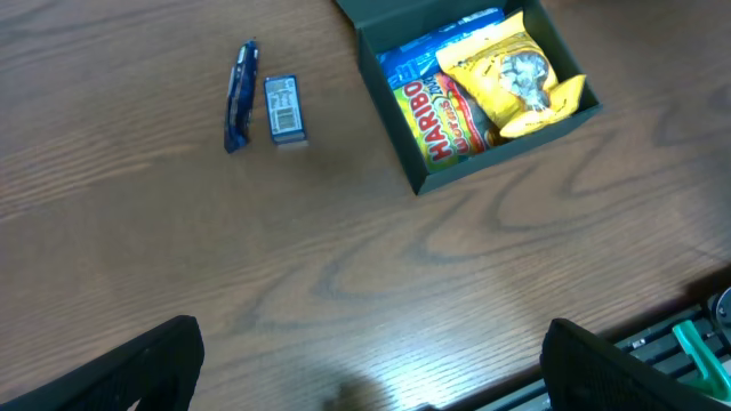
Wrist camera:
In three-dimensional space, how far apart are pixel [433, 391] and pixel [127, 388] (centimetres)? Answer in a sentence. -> Measured point to point, pixel [433, 391] and pixel [127, 388] are 37.9 centimetres apart.
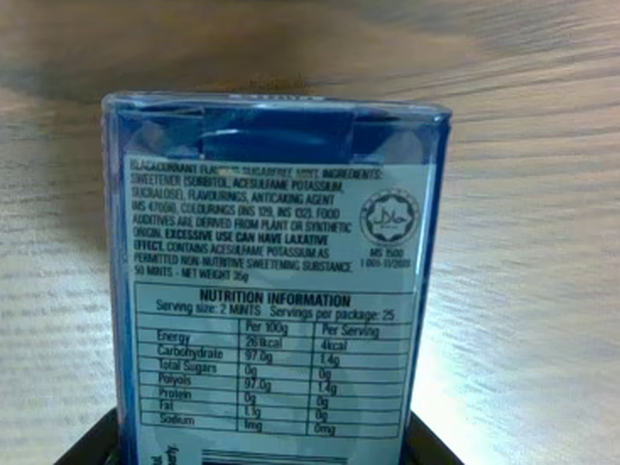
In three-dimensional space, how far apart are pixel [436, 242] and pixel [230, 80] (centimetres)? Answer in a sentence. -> Measured point to point, pixel [436, 242] and pixel [230, 80] are 5.9 centimetres apart.
